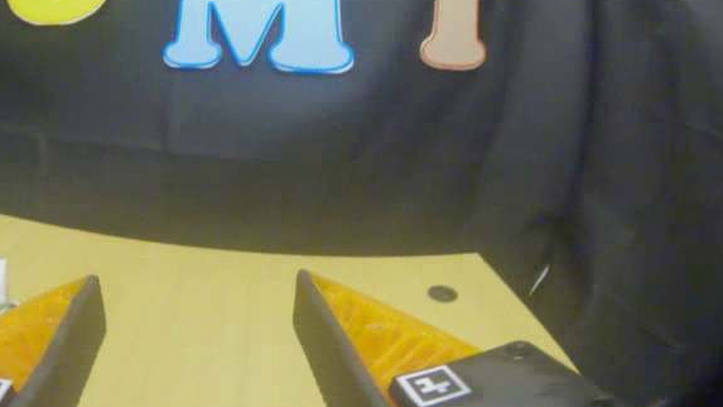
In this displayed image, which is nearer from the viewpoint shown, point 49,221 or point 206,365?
point 206,365

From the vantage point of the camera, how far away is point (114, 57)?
0.609 meters

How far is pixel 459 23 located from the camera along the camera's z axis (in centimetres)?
67.4

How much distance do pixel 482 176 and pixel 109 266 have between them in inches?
27.95

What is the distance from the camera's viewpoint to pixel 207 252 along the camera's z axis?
2.243 feet

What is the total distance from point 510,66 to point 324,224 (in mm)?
502

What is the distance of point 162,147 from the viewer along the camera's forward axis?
686 millimetres

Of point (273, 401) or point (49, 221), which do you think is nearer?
point (273, 401)

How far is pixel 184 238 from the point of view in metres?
0.758

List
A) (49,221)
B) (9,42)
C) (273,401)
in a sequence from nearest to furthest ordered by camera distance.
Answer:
(273,401)
(9,42)
(49,221)

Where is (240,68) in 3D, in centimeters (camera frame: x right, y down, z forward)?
(-20.8, -27.1, 65.7)

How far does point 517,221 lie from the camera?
84.5 centimetres

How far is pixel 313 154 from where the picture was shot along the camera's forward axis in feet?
2.397

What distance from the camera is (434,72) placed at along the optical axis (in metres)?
0.704

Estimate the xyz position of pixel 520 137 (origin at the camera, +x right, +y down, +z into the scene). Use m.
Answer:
(0.334, -0.128, 0.776)

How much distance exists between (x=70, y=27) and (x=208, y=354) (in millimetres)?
730

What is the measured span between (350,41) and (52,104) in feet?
2.032

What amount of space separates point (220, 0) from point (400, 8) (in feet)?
1.101

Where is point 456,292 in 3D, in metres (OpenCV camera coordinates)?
(0.173, 0.175, 0.678)

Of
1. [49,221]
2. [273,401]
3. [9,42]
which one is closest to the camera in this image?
[273,401]

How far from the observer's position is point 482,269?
30.22 inches

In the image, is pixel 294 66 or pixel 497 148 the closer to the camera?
pixel 294 66

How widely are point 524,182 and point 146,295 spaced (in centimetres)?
73.8
